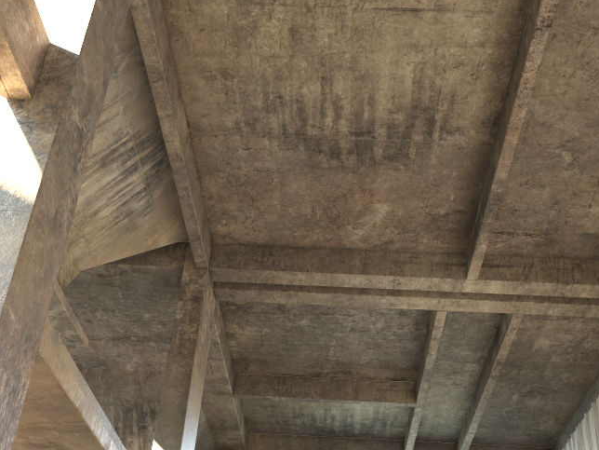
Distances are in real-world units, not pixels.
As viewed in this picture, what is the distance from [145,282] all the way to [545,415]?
10.9m

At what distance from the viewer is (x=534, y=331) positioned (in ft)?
54.2

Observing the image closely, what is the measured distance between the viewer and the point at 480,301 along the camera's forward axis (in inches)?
579

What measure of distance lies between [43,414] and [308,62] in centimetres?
593

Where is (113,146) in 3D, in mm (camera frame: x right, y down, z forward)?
(-2634, -1099, 11833)

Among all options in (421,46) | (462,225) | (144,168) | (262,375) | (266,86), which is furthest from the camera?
(262,375)

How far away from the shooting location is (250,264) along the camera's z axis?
47.5ft

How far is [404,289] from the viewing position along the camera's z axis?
1455cm

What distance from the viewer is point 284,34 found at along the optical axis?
1076 centimetres

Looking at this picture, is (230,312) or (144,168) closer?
(144,168)

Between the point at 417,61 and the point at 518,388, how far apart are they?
10.4 m

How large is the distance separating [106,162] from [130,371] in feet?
24.5

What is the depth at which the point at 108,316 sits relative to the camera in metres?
16.1

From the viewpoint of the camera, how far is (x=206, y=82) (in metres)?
11.6

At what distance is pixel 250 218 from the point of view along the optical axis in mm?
14069

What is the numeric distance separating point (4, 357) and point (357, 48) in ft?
22.1

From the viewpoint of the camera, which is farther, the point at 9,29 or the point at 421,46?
the point at 421,46

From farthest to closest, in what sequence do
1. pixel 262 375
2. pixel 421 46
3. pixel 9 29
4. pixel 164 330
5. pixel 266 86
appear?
pixel 262 375 > pixel 164 330 > pixel 266 86 > pixel 421 46 > pixel 9 29

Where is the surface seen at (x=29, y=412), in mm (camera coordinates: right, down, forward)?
(-2418, 1676, 7296)

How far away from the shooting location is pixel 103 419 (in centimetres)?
875

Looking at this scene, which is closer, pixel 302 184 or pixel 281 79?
pixel 281 79

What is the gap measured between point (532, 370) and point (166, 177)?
9.62 meters

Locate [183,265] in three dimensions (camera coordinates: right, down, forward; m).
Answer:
(-2.04, 0.72, 14.51)
